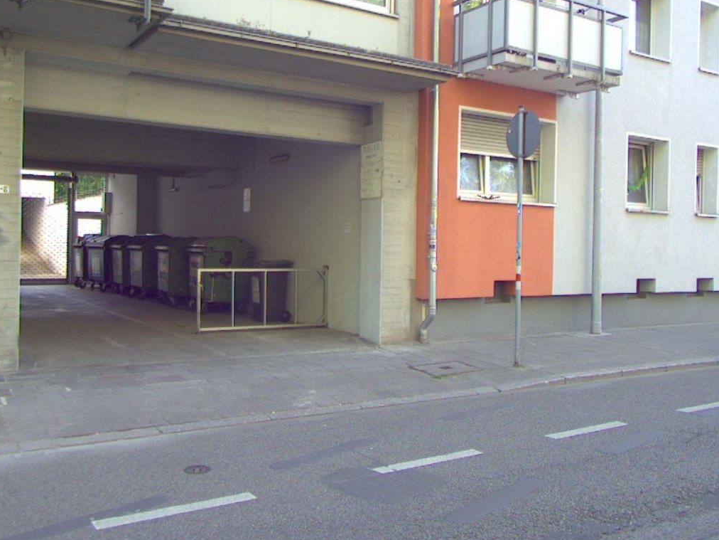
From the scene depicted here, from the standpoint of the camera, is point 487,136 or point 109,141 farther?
point 109,141

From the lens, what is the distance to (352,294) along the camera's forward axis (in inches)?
430

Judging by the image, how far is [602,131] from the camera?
12.6 m

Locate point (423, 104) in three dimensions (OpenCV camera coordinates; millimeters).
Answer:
(928, -2323, 10258)

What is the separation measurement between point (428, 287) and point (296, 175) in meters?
3.45

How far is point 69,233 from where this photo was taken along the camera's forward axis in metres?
20.6

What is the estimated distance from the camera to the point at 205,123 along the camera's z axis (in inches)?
359

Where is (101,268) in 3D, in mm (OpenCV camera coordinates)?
(-6693, -37, 17623)

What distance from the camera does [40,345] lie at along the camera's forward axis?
8466 millimetres

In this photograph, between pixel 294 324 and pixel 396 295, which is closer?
pixel 396 295

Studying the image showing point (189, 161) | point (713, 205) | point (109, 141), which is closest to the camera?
point (109, 141)

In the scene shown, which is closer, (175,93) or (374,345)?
(175,93)

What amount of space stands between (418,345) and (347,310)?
4.92 feet

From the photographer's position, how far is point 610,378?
8.71 metres

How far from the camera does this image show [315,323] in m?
11.4

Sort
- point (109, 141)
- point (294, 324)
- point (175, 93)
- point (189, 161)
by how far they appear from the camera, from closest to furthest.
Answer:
point (175, 93)
point (294, 324)
point (109, 141)
point (189, 161)

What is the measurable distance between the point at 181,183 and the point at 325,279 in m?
6.98

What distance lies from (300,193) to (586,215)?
496cm

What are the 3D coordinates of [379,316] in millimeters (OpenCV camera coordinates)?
(260, 643, 10163)

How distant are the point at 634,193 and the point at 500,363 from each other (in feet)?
22.1

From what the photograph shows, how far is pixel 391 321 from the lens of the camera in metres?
10.3

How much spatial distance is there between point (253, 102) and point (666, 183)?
8.45 m

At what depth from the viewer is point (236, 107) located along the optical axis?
930cm
